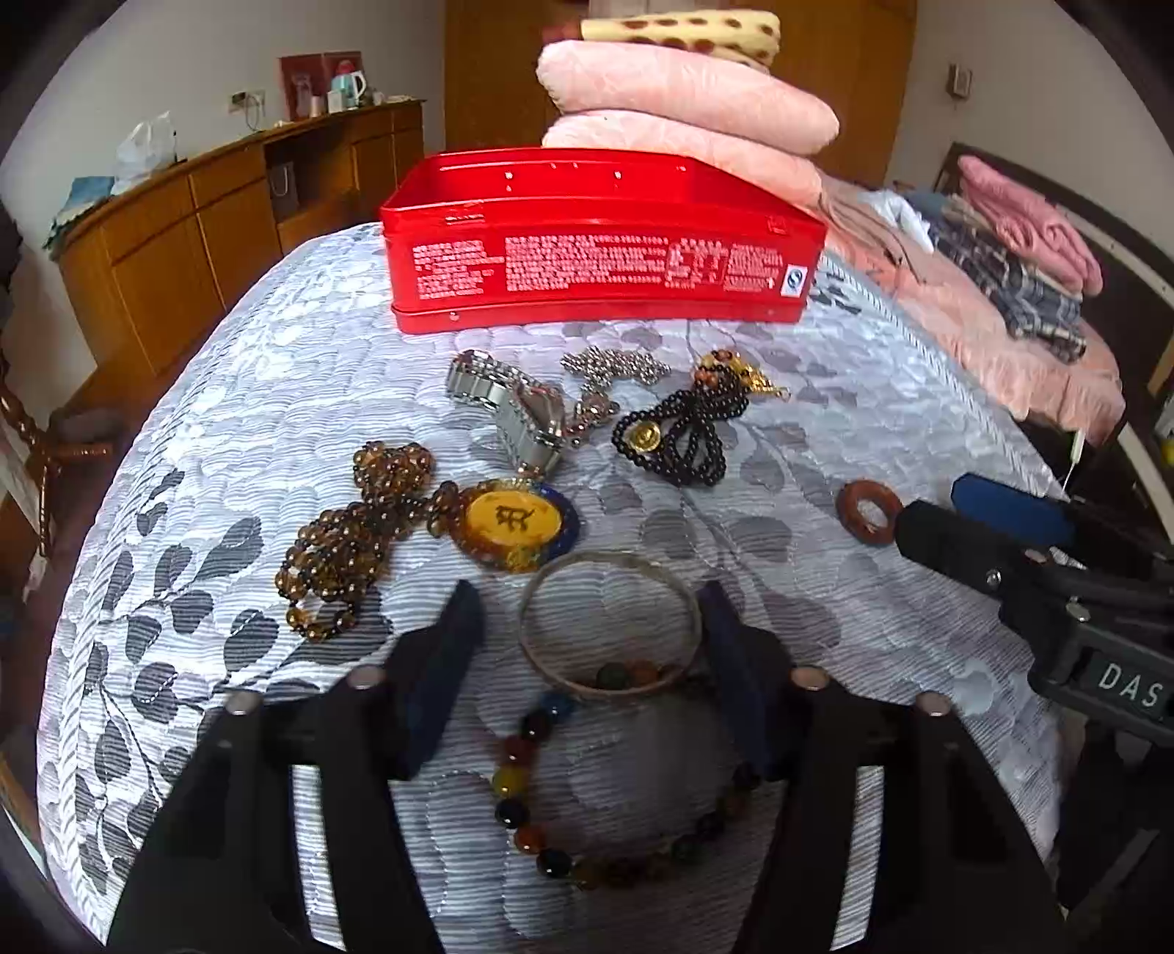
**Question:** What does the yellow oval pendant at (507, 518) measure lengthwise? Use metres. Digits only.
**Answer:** 0.029

